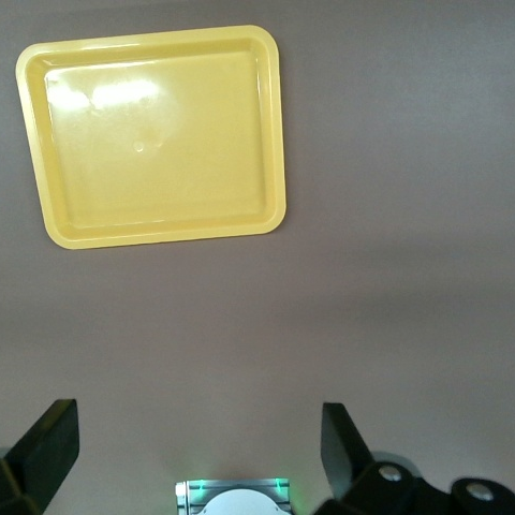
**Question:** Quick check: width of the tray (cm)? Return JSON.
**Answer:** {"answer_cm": 33.8}

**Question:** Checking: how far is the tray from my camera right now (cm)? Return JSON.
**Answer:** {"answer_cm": 57.4}

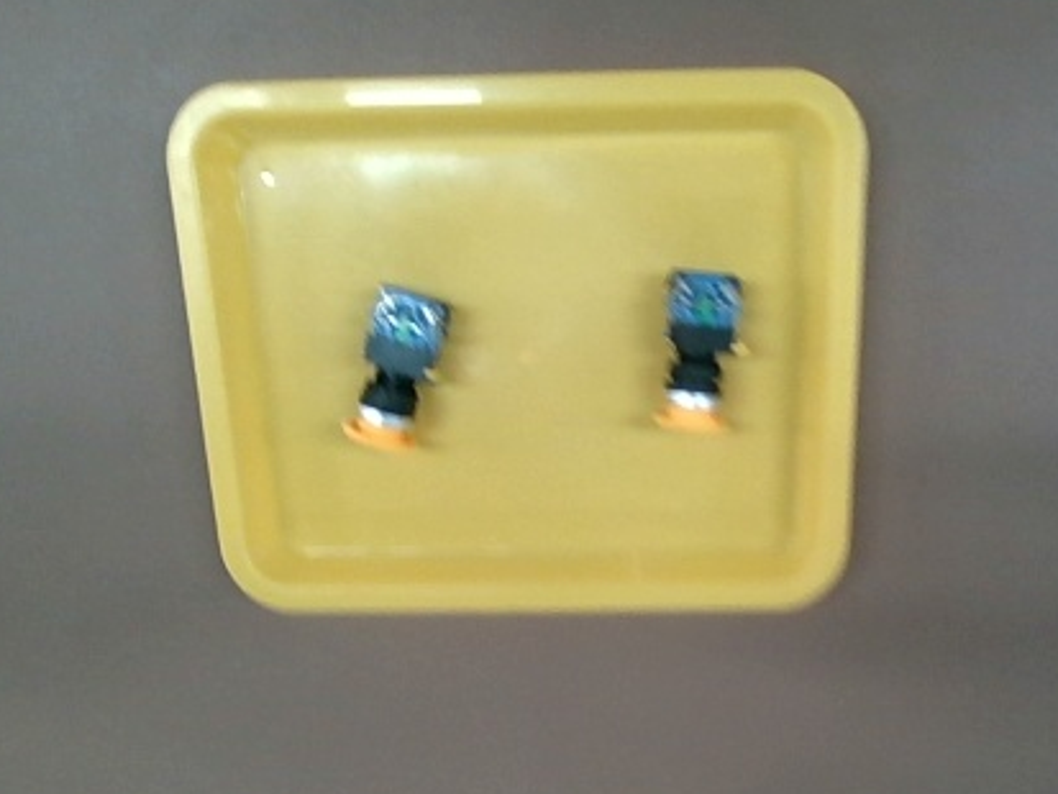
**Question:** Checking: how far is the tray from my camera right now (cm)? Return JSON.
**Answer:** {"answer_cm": 50.2}

